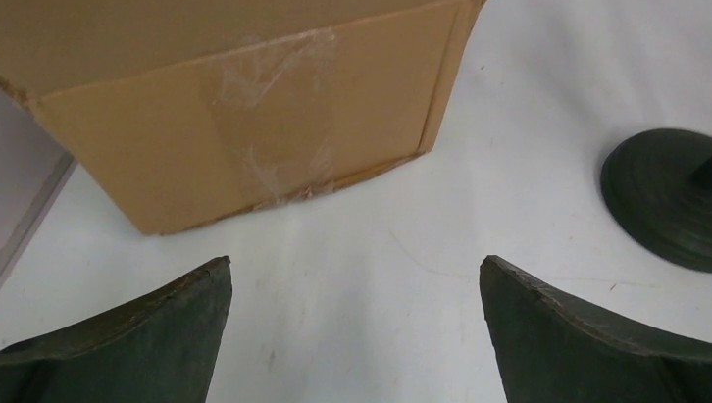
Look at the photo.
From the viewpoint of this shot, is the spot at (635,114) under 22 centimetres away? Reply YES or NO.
NO

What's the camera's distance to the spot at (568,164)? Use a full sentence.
The z-distance from the camera to the spot at (568,164) is 30.2 centimetres.

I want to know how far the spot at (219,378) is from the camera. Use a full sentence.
The estimated depth of the spot at (219,378) from the camera is 22.2 centimetres.

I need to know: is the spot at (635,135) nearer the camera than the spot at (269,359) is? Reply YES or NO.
NO

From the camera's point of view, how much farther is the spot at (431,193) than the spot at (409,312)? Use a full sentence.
Subtracting the depth of the spot at (409,312) from that of the spot at (431,193) gives 4.7 centimetres.

